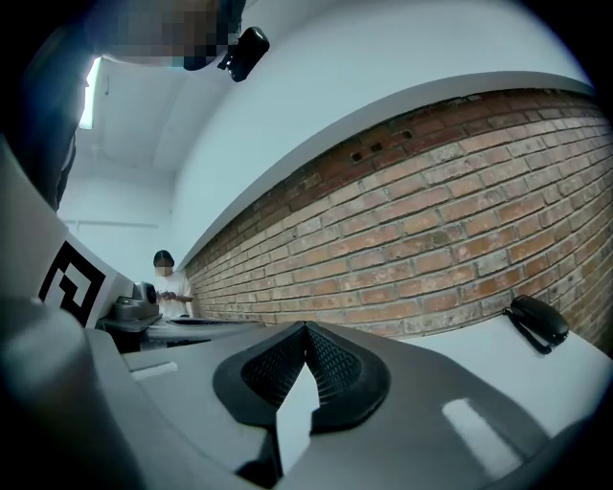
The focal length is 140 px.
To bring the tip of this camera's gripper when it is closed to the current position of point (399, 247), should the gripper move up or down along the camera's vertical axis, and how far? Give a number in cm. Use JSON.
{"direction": "up", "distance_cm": 5.4}

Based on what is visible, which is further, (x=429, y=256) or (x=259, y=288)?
(x=259, y=288)

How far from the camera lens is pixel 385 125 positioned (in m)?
0.370

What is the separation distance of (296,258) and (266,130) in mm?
547

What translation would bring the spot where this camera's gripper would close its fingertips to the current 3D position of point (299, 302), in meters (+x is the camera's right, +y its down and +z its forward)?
(-0.026, 0.170, 0.453)

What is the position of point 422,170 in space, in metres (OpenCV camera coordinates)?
(0.336, -0.224, 0.326)

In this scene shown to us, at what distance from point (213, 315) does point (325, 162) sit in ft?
4.554

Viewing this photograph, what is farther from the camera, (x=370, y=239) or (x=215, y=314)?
(x=215, y=314)

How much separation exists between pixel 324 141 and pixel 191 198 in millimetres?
1245

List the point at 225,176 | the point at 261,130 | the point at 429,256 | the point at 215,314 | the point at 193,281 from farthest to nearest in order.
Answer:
1. the point at 193,281
2. the point at 215,314
3. the point at 225,176
4. the point at 261,130
5. the point at 429,256

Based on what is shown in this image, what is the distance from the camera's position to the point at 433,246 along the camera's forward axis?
0.319 meters

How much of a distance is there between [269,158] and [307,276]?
0.461 meters

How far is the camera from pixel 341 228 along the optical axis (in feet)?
1.538

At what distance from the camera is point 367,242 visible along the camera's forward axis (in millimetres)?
422

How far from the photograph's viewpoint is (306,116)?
1.256 ft

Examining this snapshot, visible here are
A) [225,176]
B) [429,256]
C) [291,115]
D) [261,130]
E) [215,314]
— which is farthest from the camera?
[215,314]

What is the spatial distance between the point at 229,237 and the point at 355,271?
790 mm

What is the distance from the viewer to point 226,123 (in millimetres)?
726

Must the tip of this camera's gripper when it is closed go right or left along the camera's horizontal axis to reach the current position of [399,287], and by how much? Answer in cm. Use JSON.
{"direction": "right", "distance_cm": 27.1}

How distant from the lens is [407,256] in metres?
0.358

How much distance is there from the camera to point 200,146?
1018 mm

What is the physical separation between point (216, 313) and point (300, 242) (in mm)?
1007

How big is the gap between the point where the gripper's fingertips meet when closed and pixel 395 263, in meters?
0.373

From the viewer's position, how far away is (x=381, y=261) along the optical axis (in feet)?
1.306

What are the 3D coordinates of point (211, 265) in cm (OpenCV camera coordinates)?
(-77.9, 14.5, 103.9)

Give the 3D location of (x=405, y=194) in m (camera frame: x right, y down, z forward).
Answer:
(0.284, -0.154, 0.359)

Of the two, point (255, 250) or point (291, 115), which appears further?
point (255, 250)
